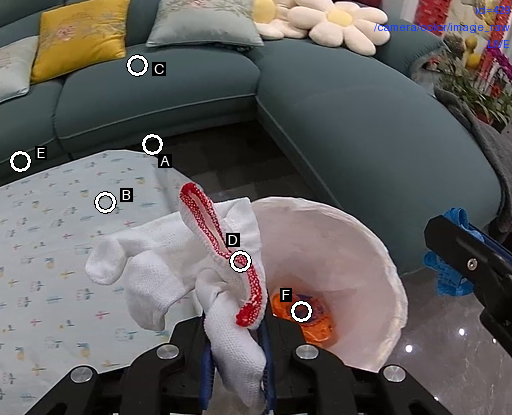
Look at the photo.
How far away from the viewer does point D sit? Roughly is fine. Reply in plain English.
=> Its depth is about 10 cm.
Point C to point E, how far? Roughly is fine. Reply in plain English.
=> About 51 cm.
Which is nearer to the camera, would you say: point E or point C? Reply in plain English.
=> It's point E.
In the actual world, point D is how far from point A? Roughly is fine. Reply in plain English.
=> Estimated: 118 cm.
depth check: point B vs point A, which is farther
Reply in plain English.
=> My answer is point A.
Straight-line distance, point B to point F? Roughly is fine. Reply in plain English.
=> They're about 36 cm apart.
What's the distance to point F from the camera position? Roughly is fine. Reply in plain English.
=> Estimated at 45 cm.
